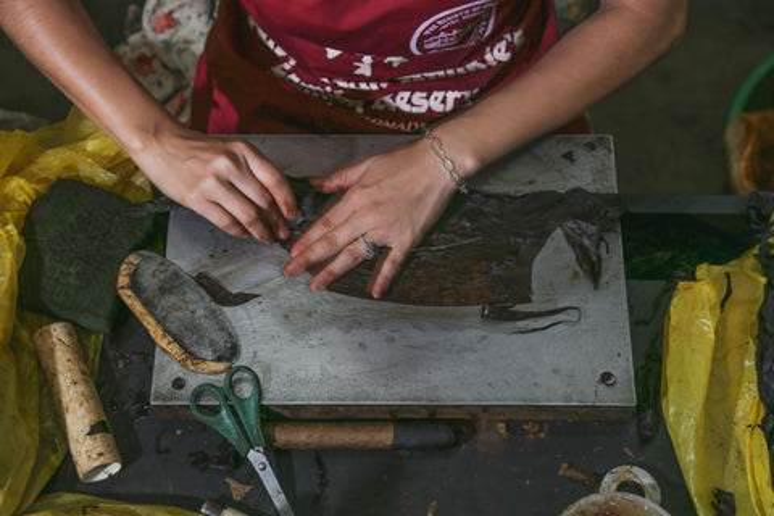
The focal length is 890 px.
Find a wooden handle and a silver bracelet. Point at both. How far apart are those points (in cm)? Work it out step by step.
Wooden handle: pixel (363, 434), depth ≈ 76.2 cm
Silver bracelet: pixel (445, 162), depth ≈ 80.5 cm
Difference across the image ≈ 24.9 cm
Depth difference = 80.5 − 76.2 = 4.3 cm
Distance = √(difference across the image² + depth difference²) = √(24.9² + 4.3²) = 25.3 cm
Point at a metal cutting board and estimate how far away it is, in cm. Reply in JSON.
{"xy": [418, 339], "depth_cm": 77.9}
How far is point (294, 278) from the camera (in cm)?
80.5
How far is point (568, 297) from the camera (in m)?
0.794
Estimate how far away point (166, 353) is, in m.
0.773
